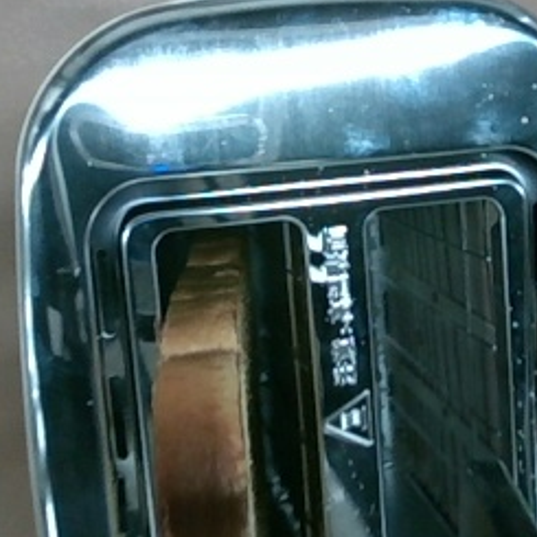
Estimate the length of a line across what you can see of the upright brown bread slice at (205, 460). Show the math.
Physical size ≈ 1.9 cm
Endpoints: (153, 463), (252, 458)
Size in pixels = √((252 - 153)² + (463 - 458)²) = 99 px
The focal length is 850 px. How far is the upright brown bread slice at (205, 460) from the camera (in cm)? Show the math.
Distance = focal length · physical size / size in pixels = 850 · 1.9 / 99 = 16.3 cm
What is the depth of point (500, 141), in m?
0.21
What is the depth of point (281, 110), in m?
0.20
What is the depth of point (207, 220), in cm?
20.2
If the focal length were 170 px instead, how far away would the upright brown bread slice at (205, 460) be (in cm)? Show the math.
Distance = focal length · physical size / size in pixels = 170 · 1.9 / 99 = 3.3 cm
